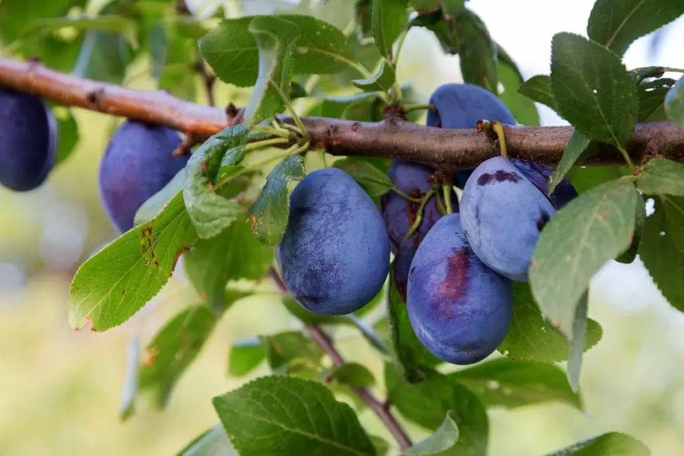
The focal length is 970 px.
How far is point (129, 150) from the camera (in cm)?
40.8
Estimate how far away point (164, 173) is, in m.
0.41
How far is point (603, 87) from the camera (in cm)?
28.0
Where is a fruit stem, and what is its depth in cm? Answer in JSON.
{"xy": [419, 214], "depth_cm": 33.9}
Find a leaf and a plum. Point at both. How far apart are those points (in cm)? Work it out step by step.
Leaf: pixel (580, 248), depth ≈ 25.2 cm
Plum: pixel (457, 296), depth ≈ 29.0 cm
Gap across the image ≈ 3.1 cm
Depth gap = 29.0 - 25.2 = 3.8 cm
Total distance = √(gap across the image² + depth gap²) = √(3.1² + 3.8²) = 4.9 cm
